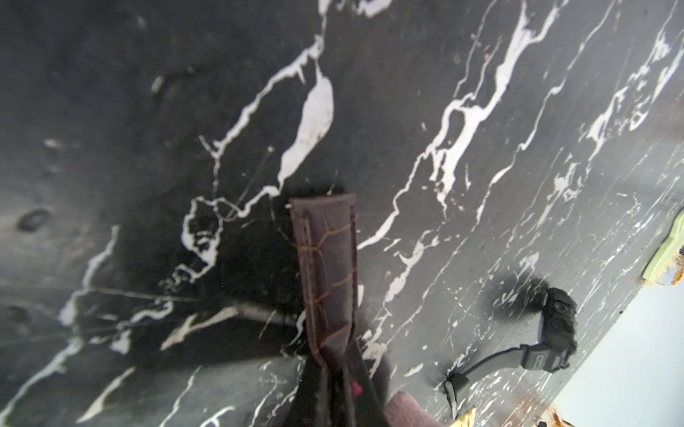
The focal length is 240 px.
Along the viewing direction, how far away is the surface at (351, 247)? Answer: 7.3 cm.
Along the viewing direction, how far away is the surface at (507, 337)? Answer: 20.1 cm.
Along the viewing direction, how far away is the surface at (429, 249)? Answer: 10.3 cm.
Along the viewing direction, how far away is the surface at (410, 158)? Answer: 7.8 cm.
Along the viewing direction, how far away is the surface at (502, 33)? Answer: 7.6 cm.
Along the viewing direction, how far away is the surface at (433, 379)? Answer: 16.1 cm.
